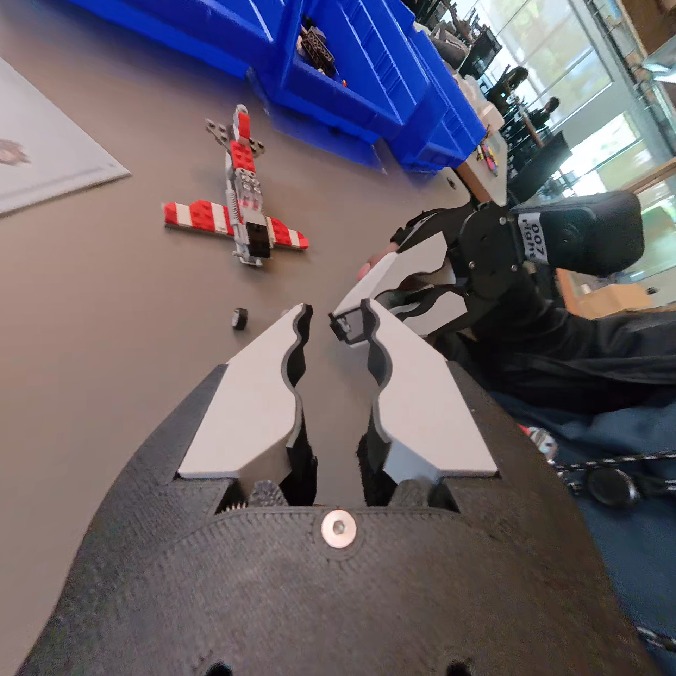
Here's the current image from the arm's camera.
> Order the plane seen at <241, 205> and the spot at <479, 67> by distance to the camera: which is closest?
The plane seen at <241, 205>
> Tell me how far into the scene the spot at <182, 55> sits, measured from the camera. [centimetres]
About 26.6 cm
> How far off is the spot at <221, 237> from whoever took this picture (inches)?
About 8.4 in
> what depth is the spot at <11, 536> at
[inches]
About 4.2 in
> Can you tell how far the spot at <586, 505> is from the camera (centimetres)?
About 24.0 cm
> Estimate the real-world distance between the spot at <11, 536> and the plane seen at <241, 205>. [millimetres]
About 209 mm
